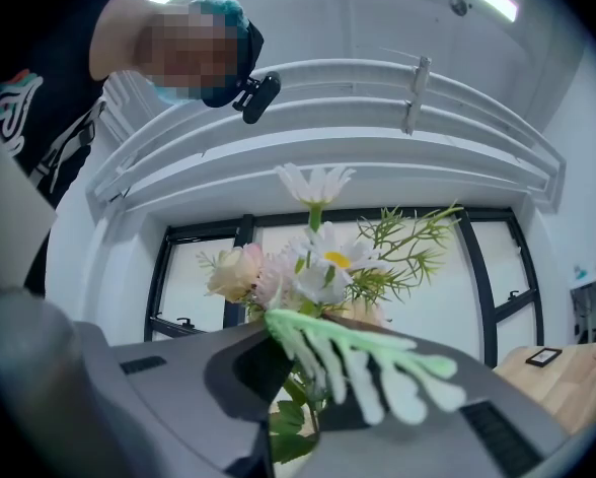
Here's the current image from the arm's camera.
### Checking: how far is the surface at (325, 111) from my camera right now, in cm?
63.0 cm

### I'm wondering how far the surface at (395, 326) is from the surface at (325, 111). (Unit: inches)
49.0 in

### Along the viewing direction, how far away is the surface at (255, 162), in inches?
38.1 in

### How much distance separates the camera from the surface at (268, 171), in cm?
96.6 cm

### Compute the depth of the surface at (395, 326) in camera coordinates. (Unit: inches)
28.6 in

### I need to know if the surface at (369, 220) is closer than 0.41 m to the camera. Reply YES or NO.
NO

